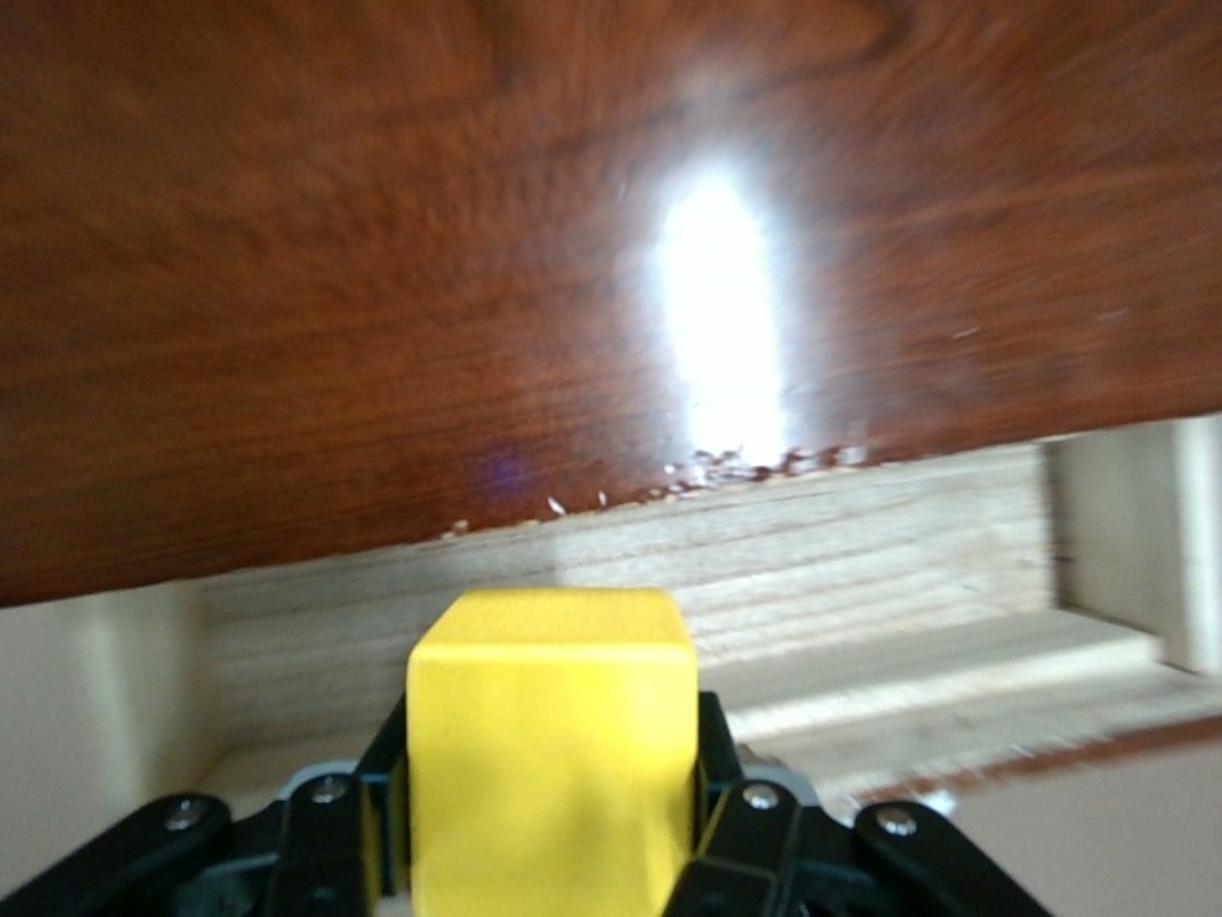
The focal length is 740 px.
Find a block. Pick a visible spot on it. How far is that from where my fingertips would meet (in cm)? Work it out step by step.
Where the fingertips would meet: pixel (567, 730), depth ≈ 16.4 cm
Block: pixel (548, 696), depth ≈ 12.3 cm
Forward = object depth - fingertip depth = 12.3 - 16.4 = -4.1 cm
Right of the fingertips ≈ 0.0 cm
Down from the fingertips ≈ -2.0 cm
Straight-line distance = √(forward² + right² + down²) = √((-4.1)² + 0.0² + (-2.0)²) = 4.6 cm
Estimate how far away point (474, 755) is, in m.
0.123
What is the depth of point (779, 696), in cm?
23.2
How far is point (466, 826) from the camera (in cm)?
12.3
